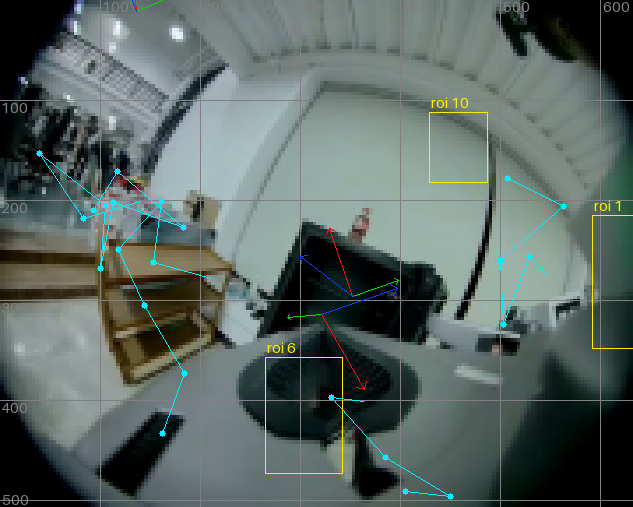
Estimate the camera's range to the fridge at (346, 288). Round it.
67 cm.

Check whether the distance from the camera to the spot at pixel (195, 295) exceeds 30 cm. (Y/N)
Y.

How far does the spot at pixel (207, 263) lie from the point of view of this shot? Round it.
67 cm.

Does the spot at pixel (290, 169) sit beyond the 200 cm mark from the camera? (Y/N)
N.

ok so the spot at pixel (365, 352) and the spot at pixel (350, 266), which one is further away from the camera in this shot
The spot at pixel (350, 266).

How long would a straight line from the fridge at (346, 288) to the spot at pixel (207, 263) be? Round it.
72 cm.

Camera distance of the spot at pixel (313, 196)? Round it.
101 cm.

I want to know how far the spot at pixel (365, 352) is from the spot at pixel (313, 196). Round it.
105 cm.

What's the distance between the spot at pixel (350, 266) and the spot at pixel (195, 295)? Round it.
87 cm.

